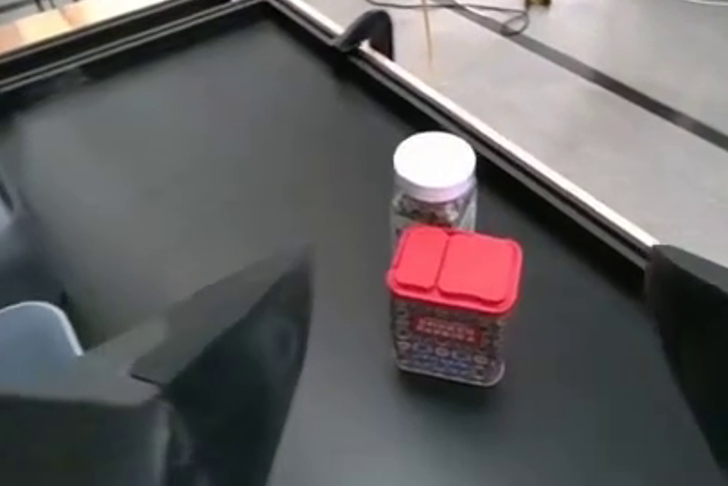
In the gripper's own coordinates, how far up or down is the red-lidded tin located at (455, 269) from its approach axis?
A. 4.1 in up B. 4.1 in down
B

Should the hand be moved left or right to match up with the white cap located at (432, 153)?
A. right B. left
B

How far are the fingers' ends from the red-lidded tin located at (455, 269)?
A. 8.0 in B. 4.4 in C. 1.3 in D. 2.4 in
A

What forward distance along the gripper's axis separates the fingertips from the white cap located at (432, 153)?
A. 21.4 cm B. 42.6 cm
A

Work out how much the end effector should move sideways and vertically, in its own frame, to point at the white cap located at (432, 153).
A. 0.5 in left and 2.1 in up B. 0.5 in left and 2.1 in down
B

